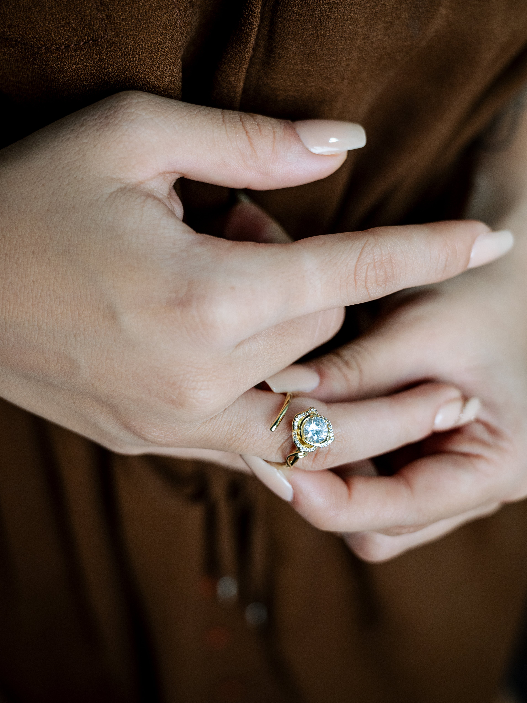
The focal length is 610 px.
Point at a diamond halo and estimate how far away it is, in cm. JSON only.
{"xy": [302, 438], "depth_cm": 15.5}
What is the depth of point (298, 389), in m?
0.168
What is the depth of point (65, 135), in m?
0.134
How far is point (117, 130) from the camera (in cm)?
13.0
